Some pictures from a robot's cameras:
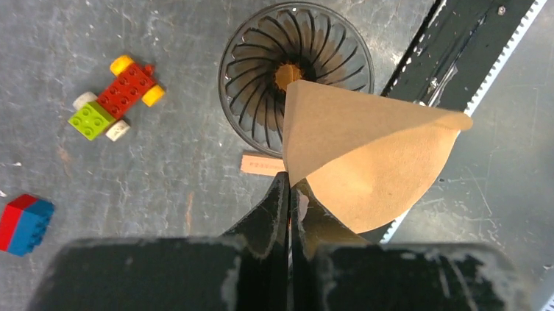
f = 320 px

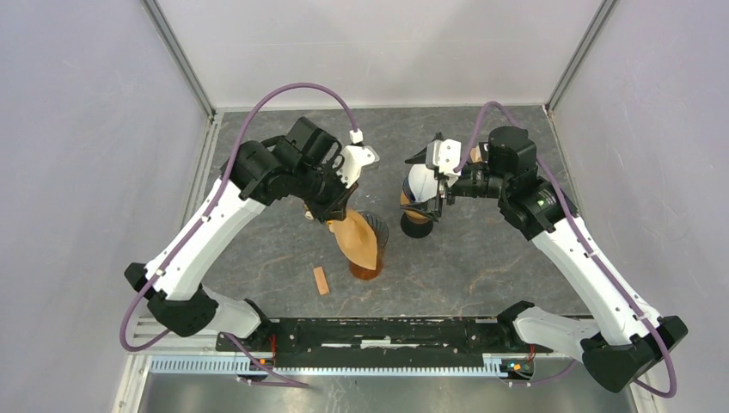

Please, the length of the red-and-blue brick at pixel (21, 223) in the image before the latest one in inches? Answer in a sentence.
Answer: The longest measurement of the red-and-blue brick at pixel (21, 223) in the image before the latest one is around 2.9 inches.
